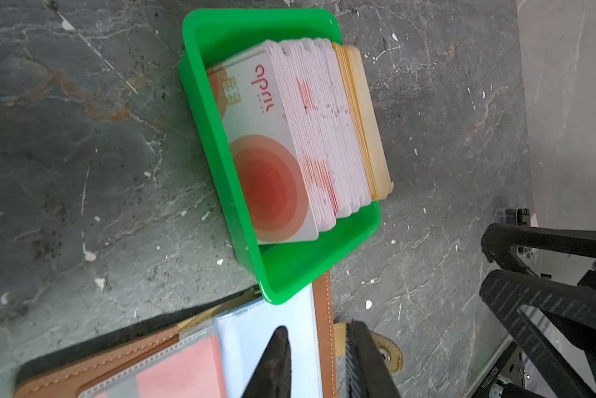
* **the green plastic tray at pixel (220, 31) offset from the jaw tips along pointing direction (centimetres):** 9.5
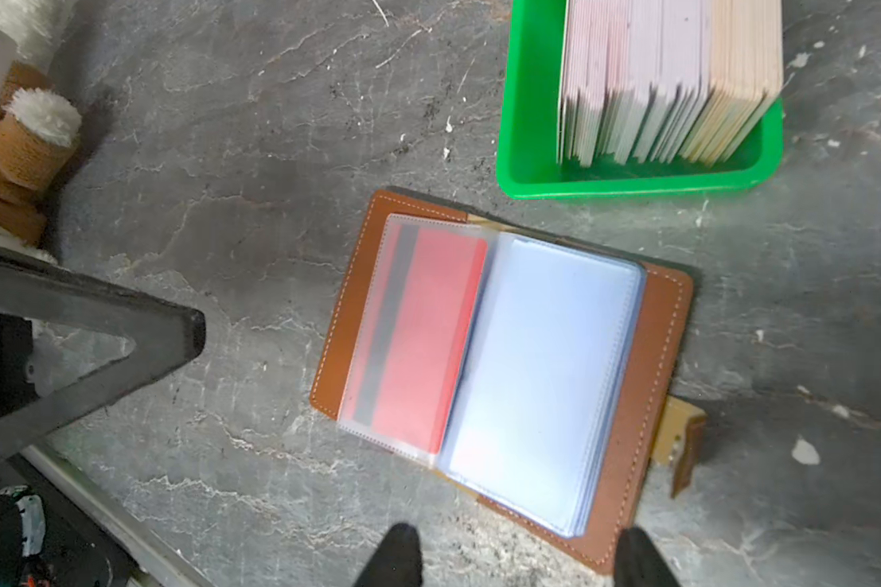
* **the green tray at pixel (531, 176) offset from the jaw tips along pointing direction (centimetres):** 13.3
